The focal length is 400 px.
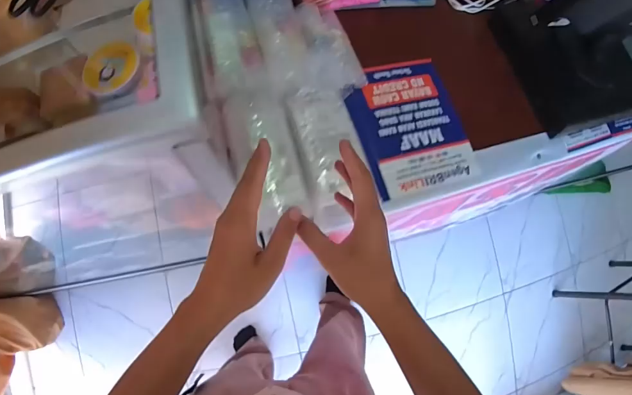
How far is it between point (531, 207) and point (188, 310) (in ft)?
4.628

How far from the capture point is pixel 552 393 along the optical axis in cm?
115.7

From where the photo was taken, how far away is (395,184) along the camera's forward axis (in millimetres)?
519

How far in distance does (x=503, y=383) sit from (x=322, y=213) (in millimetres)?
1197

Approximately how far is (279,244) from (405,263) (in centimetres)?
105.1

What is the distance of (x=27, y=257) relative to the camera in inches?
41.31

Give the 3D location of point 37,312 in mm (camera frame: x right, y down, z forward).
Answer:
(-966, 397, 1080)

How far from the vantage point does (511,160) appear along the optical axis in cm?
54.3

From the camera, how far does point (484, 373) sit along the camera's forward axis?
48.15 inches

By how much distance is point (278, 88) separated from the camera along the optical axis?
1.604 feet

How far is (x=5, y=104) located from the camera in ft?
1.314

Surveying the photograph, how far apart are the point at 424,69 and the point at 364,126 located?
0.149 meters

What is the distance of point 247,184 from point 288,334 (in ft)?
3.210

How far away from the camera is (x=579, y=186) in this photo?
1.348m

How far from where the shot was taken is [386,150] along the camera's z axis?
533mm

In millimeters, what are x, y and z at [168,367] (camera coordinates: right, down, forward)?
(-128, 151, 308)

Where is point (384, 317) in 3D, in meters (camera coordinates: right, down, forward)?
(0.063, 0.104, 0.333)

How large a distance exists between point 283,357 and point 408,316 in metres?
0.941
